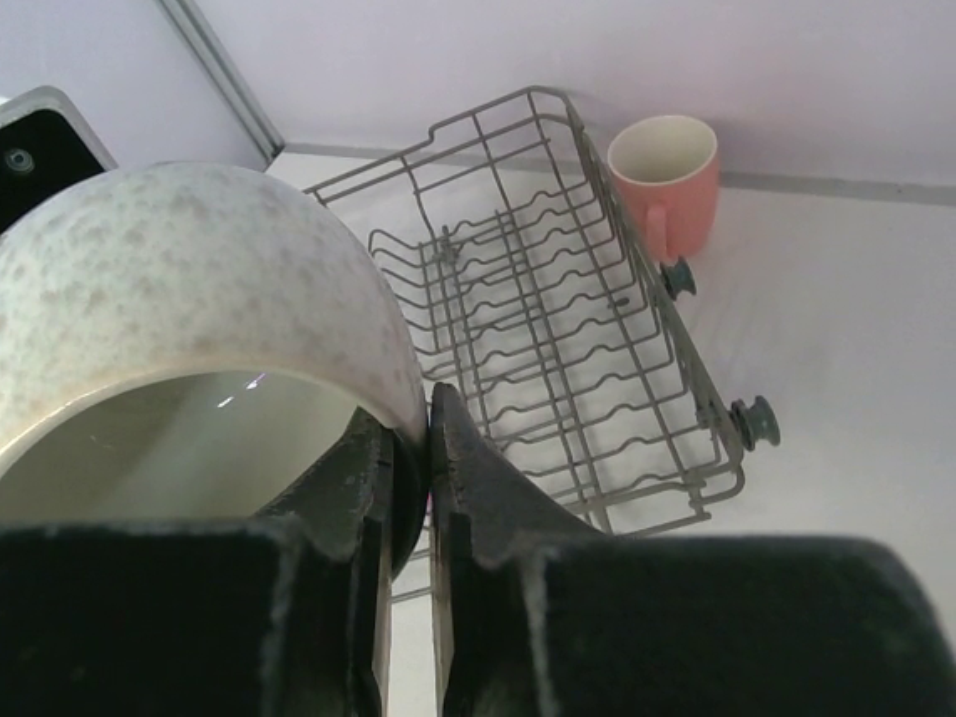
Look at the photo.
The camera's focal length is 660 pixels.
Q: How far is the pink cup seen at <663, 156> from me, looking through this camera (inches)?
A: The pink cup seen at <663, 156> sits about 21.5 inches away.
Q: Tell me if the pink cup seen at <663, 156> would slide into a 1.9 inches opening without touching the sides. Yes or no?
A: No.
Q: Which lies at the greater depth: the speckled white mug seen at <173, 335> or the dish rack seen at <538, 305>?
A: The more distant is the dish rack.
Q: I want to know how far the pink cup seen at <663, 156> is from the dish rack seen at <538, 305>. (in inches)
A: 6.4 inches
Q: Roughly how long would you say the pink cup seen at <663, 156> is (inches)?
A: I'd guess 4.5 inches.
